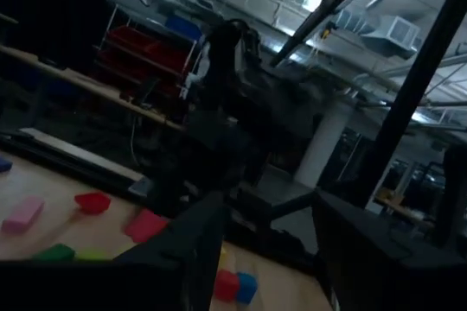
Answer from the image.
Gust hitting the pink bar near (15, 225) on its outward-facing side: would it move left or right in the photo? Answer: Right.
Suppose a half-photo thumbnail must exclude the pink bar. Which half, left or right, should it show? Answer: Right.
